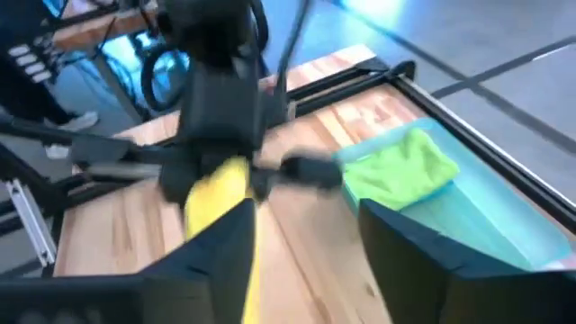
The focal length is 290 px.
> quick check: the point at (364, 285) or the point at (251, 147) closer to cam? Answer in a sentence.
Of the two, the point at (364, 285) and the point at (251, 147), the one nearest the camera is the point at (251, 147).
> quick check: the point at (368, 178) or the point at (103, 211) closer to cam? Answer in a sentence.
Of the two, the point at (368, 178) and the point at (103, 211), the one nearest the camera is the point at (368, 178).
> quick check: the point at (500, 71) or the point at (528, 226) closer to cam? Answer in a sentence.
Of the two, the point at (500, 71) and the point at (528, 226), the one nearest the camera is the point at (528, 226).
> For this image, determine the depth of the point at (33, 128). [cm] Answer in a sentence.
From where the picture was taken, the point at (33, 128) is about 45.1 centimetres away.
